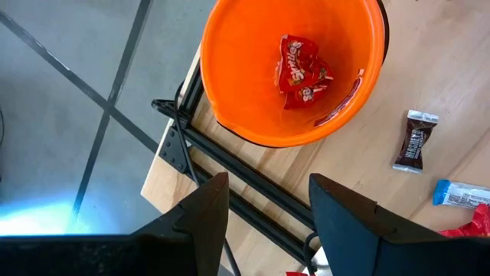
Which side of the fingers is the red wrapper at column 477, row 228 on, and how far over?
24.7 centimeters to the right.
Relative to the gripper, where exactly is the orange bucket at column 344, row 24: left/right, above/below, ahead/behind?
8.5 centimeters to the right; 8.0 centimeters up; 16.9 centimeters forward.
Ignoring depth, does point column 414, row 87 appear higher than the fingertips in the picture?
Yes.
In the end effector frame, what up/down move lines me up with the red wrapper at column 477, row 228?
13.1 centimeters down.
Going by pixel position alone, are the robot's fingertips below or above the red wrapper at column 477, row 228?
Above.
